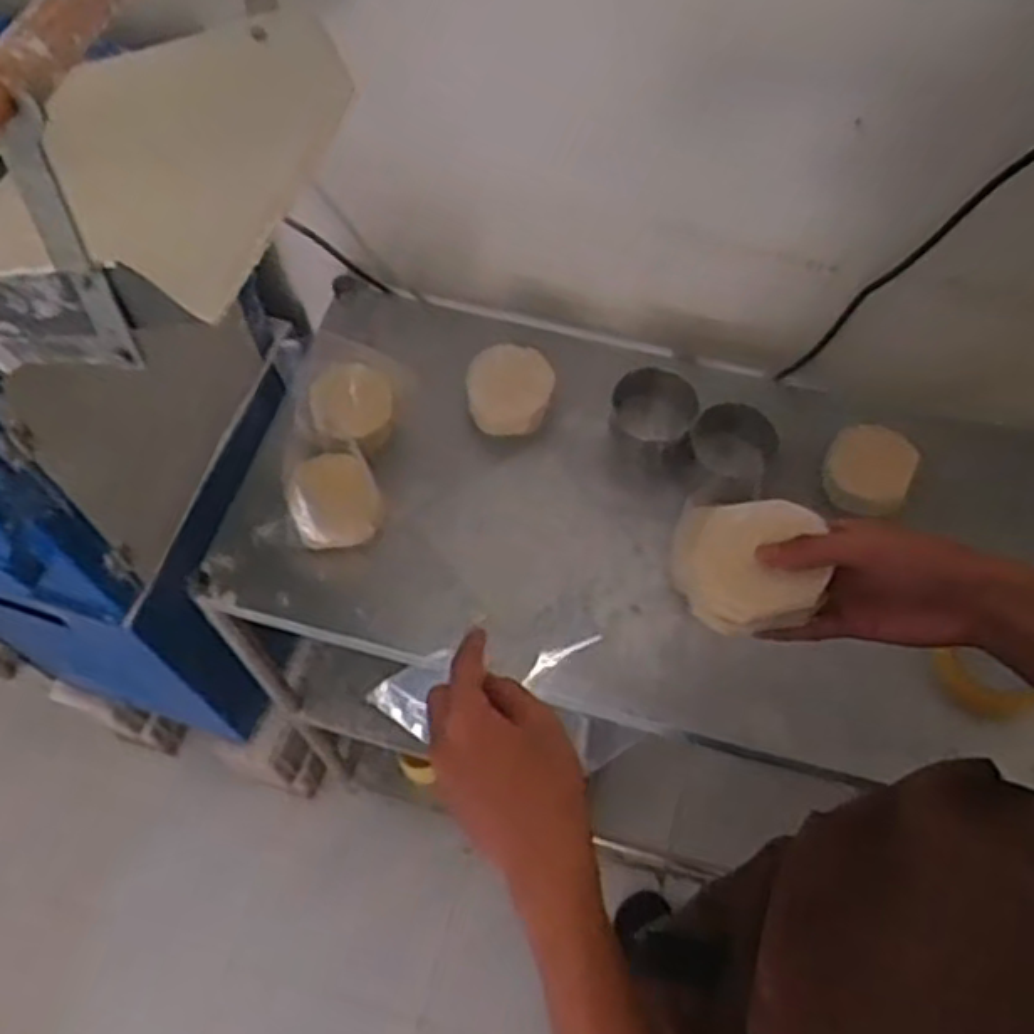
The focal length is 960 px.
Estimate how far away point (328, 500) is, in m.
0.85
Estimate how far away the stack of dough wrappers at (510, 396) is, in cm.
94.2
